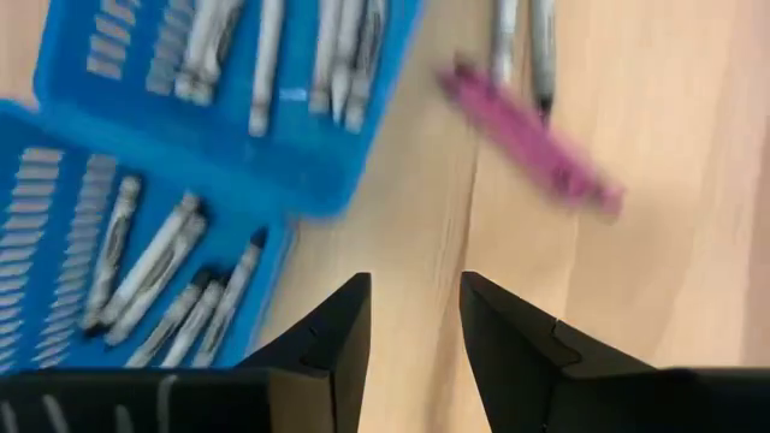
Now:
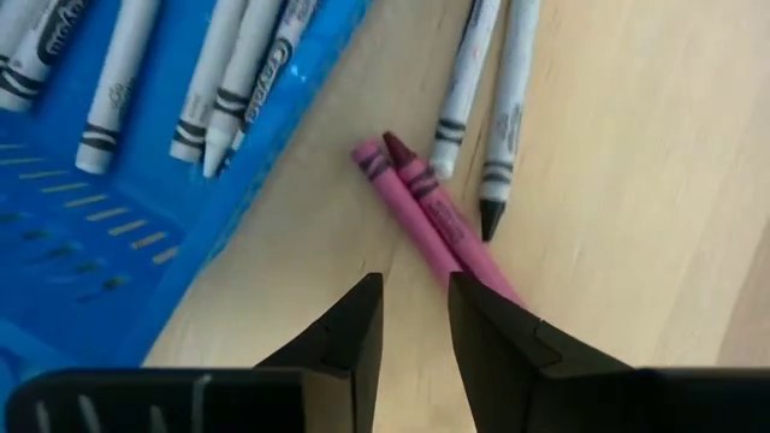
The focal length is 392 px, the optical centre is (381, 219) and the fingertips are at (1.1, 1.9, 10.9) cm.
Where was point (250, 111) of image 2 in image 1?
[359, 65]
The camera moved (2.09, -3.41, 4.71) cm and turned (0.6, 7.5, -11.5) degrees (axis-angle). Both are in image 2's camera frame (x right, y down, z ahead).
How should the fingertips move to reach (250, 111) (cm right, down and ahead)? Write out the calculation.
In image 1: (359, 65)
Lens distortion: small
Without the rotation = (359, 65) rotated by (-0.6, -7.5, 11.5) degrees = (339, 62)
Shift in x = 339 - 250 = 89 px
Pixels from centre = 339 - 381 = -42 px
Depth = (focal length * move right - pixels from centre * move ahead) / shift = (392 * 2.09 - (-42) * 4.71) / 89 = (819.28 - (-197.82)) / 89 = 1017.1 / 89 = 11.4 cm
Right of the camera = (x - centre x) * depth / focal length = (250 - 381) * 11.4 / 392 = -3.8 cm
Down from the camera = (y - centre y) * depth / focal length = (111 - 219) * 11.4 / 392 = -3.1 cm
Offset = (right, down, depth) - fingertips = (-3.8, -3.1, 11.4) - (1.1, 1.9, 10.9) = (-4.9, -5.0, 0.5) cm
Between the fingers? no
